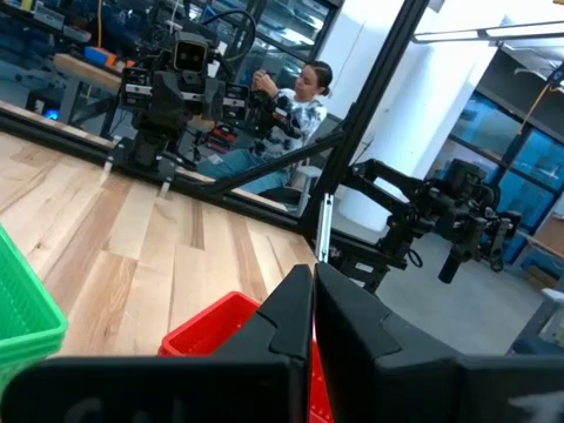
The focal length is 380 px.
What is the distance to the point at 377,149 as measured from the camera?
4.077m

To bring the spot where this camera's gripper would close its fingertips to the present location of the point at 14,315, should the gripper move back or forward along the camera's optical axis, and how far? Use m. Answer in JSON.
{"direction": "forward", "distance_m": 0.146}

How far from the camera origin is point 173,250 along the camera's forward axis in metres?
0.523

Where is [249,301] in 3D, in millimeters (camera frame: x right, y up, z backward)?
(-29, -81, -343)

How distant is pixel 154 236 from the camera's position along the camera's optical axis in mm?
535

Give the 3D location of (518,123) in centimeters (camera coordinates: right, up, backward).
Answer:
(269.5, 99.7, -435.3)

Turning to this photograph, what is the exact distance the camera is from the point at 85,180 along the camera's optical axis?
60.7 centimetres

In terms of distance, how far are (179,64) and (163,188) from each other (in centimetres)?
24.4

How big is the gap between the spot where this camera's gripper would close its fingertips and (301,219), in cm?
73.6

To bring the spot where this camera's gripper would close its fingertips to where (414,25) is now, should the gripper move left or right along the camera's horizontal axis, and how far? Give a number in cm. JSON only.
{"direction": "right", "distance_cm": 23.9}

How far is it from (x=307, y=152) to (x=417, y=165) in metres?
3.382

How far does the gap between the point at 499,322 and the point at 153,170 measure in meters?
3.617

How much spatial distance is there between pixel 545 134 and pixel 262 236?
4909 mm

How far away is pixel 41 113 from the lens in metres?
2.206

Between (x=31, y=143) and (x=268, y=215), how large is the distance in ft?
1.502

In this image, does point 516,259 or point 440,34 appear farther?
point 516,259

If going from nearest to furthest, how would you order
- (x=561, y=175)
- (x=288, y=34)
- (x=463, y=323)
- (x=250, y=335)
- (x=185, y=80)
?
(x=250, y=335) → (x=185, y=80) → (x=463, y=323) → (x=288, y=34) → (x=561, y=175)

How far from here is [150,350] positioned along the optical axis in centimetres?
33.5

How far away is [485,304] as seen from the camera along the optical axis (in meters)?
3.675

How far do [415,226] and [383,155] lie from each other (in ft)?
10.862

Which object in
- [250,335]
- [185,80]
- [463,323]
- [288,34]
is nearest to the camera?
[250,335]

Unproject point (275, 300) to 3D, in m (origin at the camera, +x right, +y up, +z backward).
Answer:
(-0.001, -0.019, -0.080)

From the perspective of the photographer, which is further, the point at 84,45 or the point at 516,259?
the point at 516,259

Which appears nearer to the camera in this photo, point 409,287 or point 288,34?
point 409,287

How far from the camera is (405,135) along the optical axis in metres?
3.886

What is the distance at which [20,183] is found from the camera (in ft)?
1.654

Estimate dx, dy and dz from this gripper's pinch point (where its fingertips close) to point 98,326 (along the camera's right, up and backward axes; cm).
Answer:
(-17.3, -8.2, -22.5)
